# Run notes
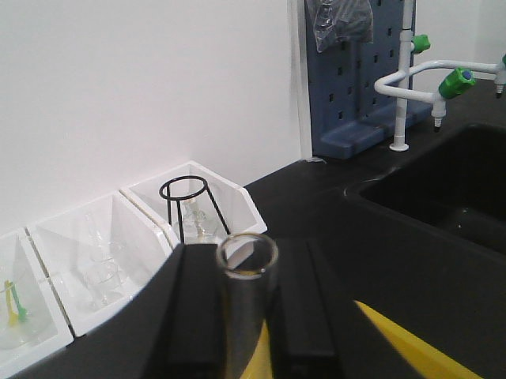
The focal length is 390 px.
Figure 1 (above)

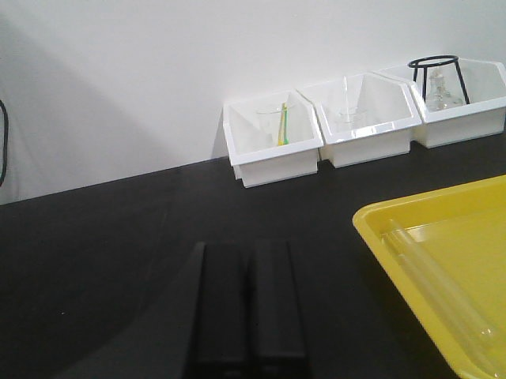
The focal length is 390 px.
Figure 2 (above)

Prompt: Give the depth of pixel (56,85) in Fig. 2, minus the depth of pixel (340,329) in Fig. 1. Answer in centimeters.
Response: 71.6 cm

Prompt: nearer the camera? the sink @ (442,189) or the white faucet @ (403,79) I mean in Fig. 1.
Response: the white faucet

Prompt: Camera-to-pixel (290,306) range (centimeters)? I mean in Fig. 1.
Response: 8.7 cm

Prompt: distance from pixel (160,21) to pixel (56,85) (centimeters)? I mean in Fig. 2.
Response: 24.9 cm

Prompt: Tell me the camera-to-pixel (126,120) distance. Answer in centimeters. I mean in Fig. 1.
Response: 69.1 cm

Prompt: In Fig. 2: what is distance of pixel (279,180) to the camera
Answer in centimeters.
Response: 66.7 cm

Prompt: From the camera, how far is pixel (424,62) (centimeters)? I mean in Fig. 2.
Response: 81.2 cm

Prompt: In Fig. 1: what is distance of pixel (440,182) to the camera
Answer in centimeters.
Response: 102.8 cm

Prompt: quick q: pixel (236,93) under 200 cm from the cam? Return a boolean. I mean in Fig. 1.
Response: true

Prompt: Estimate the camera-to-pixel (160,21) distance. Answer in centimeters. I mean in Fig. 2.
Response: 76.4 cm

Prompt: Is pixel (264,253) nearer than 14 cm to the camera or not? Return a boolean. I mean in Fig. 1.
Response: true

